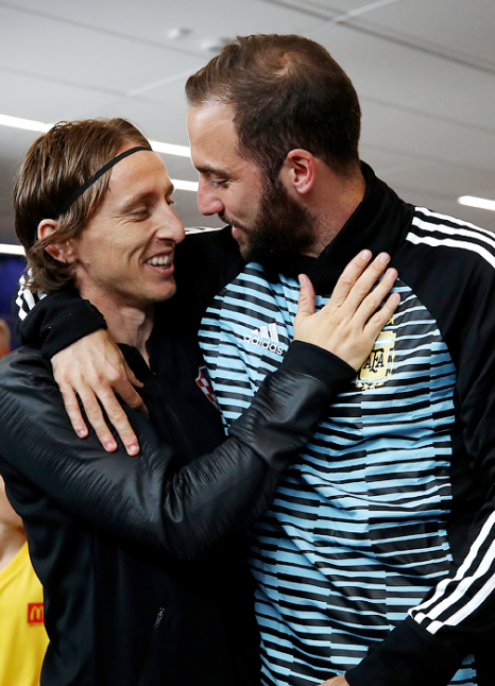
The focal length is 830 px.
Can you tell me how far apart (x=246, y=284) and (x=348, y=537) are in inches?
20.4

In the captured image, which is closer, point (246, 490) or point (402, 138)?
point (246, 490)

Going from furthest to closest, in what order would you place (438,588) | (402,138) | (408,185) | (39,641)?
1. (408,185)
2. (402,138)
3. (39,641)
4. (438,588)

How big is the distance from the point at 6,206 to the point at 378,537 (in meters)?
6.14

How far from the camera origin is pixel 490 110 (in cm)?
528

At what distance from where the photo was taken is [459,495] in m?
1.35

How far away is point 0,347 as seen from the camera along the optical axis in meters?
4.46

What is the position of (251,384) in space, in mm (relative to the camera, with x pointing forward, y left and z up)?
(1529, -7, -77)

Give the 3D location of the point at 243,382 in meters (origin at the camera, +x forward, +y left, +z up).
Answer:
(1.54, 0.01, -0.07)

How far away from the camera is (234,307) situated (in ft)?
5.20

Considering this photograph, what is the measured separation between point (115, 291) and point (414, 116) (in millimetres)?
4172

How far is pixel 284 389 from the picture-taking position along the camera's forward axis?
1355 millimetres

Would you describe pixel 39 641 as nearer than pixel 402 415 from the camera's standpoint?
No

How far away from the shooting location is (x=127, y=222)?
1.60m

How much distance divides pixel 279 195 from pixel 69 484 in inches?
25.0

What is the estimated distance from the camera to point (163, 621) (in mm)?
1407

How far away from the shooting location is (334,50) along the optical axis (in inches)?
170

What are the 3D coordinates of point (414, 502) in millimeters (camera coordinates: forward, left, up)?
(1346, -272, -260)

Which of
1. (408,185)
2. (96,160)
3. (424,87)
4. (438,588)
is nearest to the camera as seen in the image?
(438,588)

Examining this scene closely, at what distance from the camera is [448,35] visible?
4.16 metres

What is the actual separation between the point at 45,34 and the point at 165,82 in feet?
2.84

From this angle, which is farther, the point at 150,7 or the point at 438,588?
the point at 150,7

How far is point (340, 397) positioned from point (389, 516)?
0.70ft
